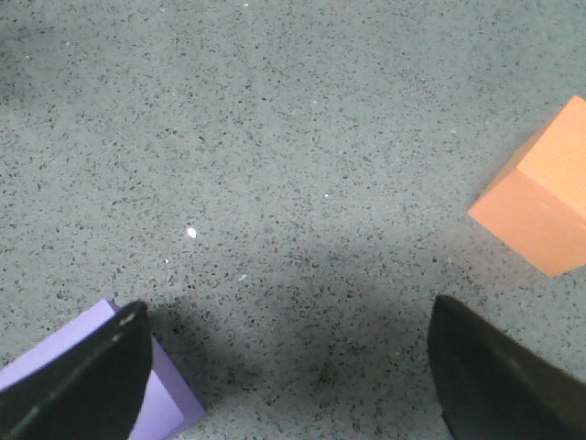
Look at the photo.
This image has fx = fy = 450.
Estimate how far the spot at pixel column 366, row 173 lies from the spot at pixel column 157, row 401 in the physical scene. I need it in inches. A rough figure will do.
Between the spot at pixel column 157, row 401 and the spot at pixel column 366, row 173, the distance is 7 in.
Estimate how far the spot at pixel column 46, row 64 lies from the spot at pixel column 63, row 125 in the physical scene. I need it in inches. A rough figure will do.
Between the spot at pixel column 63, row 125 and the spot at pixel column 46, row 64, the distance is 2 in.
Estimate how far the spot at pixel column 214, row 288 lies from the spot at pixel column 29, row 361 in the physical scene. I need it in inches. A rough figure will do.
Between the spot at pixel column 29, row 361 and the spot at pixel column 214, row 288, the distance is 4 in.
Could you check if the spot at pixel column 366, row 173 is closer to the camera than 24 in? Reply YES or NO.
YES
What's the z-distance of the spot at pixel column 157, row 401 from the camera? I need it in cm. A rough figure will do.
In camera coordinates, the spot at pixel column 157, row 401 has a depth of 17 cm.
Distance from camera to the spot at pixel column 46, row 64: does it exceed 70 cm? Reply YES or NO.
NO
